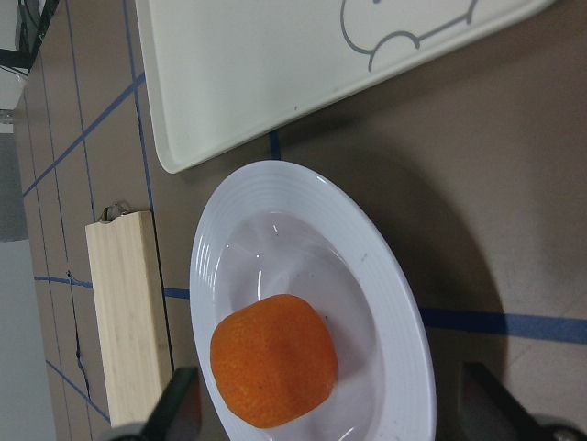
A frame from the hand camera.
Determine if the end effector, advanced 0.01 metres along its pointing direction, would still be short of the plate seen at (403, 312). (Y/N)
=> Y
What move in the plane normal to the approach direction makes the tool tip face the plate seen at (403, 312) head-on?
=> Along its own axes, the gripper should go toward the plate seen at (403, 312) by 0.035 metres to the right and 0.015 metres up.
